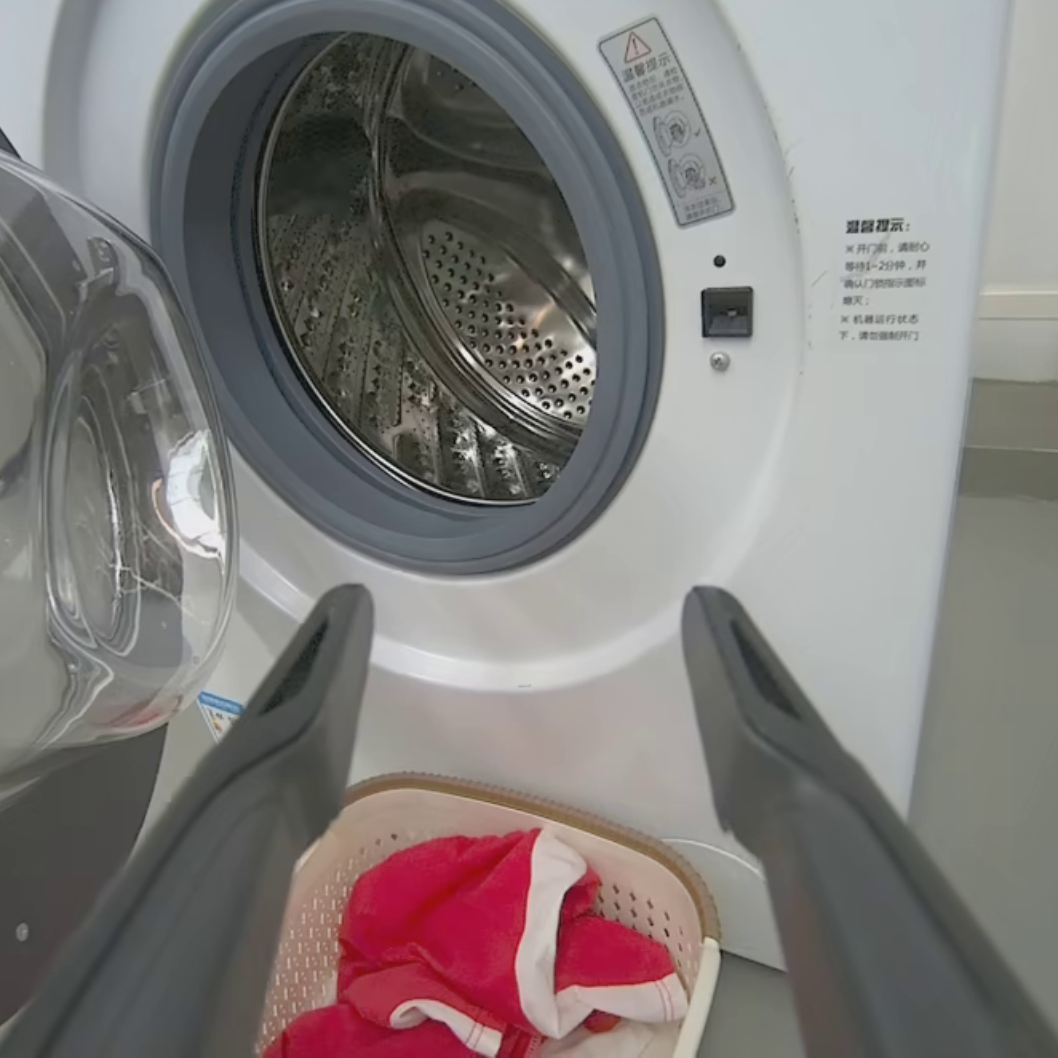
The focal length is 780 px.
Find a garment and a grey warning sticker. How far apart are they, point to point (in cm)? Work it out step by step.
Garment: pixel (485, 967), depth ≈ 49.3 cm
Grey warning sticker: pixel (641, 56), depth ≈ 32.4 cm
Difference in the image plane ≈ 47.6 cm
Depth difference = 49.3 - 32.4 = 16.9 cm
Distance = √(difference in the image plane² + depth difference²) = √(47.6² + 16.9²) = 50.5 cm
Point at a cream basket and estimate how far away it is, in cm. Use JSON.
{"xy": [408, 807], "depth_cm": 60.4}
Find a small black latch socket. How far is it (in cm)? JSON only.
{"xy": [727, 301], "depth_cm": 35.6}
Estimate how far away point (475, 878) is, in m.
0.55
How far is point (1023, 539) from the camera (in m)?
1.01
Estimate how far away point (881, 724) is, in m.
0.41
